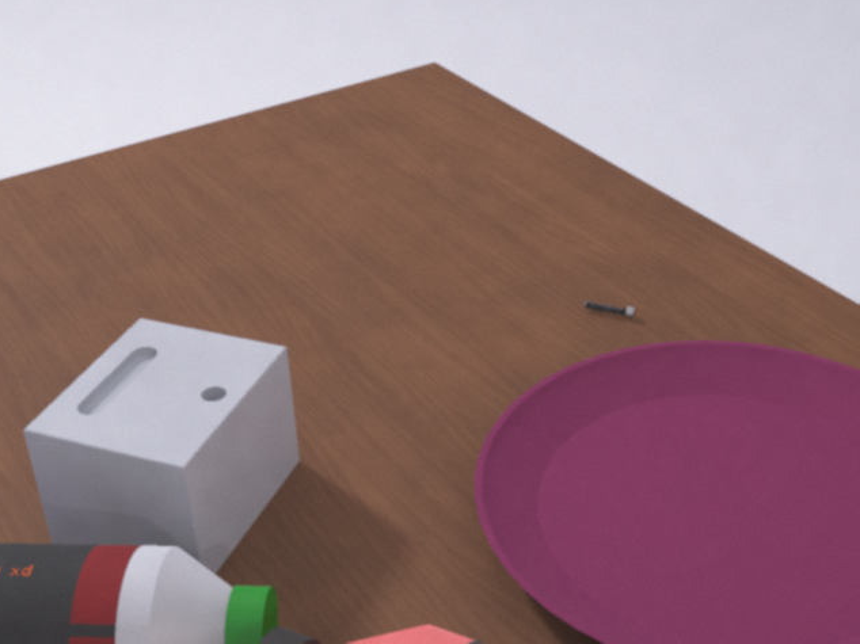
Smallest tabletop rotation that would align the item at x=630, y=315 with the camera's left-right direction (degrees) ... 23
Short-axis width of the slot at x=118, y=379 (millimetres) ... 12
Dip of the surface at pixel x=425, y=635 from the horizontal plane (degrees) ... 25
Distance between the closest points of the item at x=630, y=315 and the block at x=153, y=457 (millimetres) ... 181
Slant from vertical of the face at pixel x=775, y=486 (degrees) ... 90
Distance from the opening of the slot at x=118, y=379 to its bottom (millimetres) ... 4
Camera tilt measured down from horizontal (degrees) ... 33
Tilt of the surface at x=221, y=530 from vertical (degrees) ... 0
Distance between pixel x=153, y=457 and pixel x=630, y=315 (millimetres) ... 277
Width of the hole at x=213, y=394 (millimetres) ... 10
